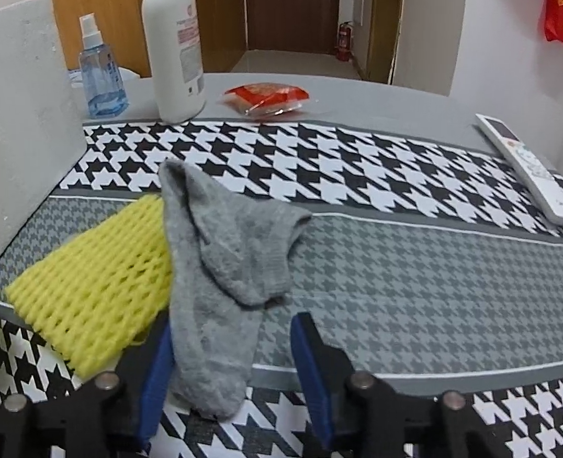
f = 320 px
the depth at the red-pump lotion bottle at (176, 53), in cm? approx. 25 cm
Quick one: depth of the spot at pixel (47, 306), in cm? approx. 11 cm
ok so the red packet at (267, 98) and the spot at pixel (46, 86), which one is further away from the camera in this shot the red packet at (267, 98)
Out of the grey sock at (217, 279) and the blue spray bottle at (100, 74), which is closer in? the grey sock
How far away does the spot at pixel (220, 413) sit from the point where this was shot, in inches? approx. 4 in
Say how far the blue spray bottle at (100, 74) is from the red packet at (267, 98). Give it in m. approx. 0.19 m
